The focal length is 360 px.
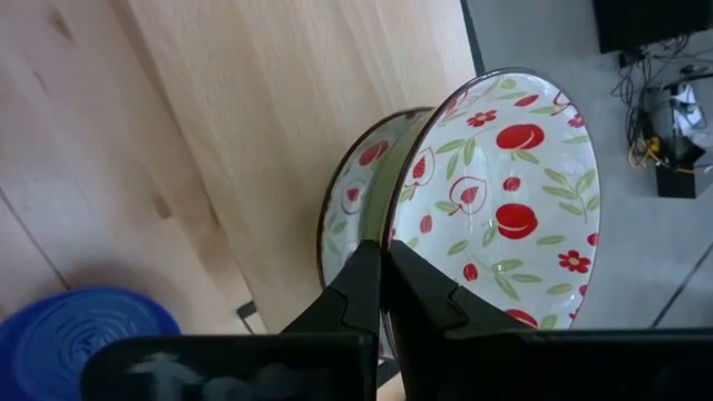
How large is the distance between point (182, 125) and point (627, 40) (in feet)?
8.74

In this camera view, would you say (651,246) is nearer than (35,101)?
No

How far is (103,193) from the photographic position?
0.28 metres

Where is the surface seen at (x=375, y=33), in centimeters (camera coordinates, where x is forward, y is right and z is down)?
(22.0, 1.3, -10.3)

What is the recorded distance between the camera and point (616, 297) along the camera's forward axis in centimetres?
252.5

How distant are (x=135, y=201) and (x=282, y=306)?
0.17 m

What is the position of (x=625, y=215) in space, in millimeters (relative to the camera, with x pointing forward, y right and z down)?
(2498, 1906, 103)

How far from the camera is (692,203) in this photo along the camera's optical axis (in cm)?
306.9

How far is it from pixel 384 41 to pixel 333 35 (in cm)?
3.6

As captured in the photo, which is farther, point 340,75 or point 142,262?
point 142,262

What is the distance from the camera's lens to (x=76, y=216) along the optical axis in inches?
10.58

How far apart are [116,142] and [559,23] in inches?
91.86

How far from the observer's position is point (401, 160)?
0.367 feet

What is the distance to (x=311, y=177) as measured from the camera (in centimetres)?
20.8

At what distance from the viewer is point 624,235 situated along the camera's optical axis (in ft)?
8.23

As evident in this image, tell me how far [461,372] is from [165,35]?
184mm

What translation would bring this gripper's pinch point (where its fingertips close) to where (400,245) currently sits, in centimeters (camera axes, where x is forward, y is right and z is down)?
(-0.6, 0.3, -0.6)

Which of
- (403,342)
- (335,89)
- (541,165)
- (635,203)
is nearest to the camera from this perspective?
(403,342)

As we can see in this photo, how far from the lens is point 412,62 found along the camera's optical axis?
236mm

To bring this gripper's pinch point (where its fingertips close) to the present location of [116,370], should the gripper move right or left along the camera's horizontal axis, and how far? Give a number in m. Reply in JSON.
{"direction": "left", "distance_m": 0.033}

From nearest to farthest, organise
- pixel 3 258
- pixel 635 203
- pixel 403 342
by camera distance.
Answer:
pixel 403 342 → pixel 3 258 → pixel 635 203

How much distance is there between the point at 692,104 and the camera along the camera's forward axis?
2460 mm

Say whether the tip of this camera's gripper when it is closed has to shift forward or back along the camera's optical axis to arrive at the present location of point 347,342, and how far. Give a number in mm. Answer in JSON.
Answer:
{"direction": "back", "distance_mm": 75}

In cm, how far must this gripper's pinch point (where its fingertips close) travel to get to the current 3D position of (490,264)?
8.5

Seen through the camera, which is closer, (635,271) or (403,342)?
(403,342)

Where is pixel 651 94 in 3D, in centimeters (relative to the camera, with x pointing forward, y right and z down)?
(253.8, 212.2, -76.4)

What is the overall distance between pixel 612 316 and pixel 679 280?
3.730 feet
